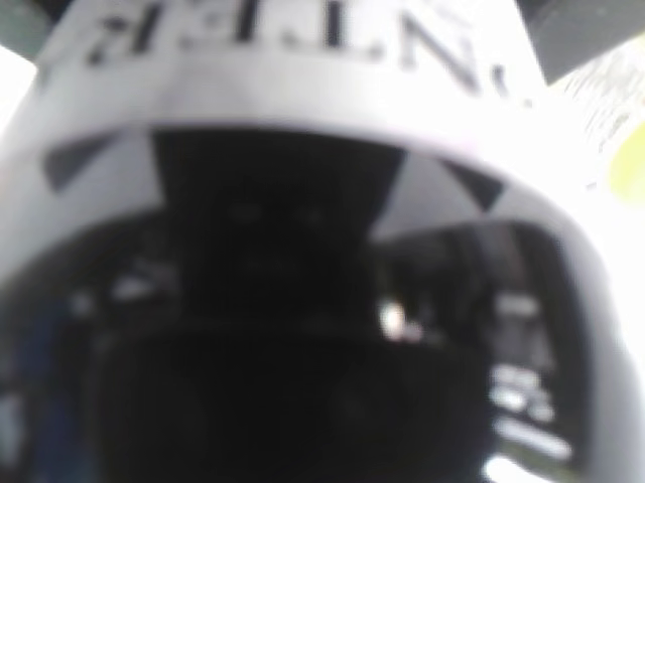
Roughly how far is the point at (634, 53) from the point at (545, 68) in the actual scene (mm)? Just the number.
103
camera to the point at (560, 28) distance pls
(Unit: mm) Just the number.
66
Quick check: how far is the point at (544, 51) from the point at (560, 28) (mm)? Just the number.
7
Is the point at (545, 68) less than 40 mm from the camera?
no
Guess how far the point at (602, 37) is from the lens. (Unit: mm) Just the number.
68
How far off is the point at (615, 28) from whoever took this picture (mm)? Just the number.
66
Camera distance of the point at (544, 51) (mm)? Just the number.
73
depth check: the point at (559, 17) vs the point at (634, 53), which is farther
point at (634, 53)
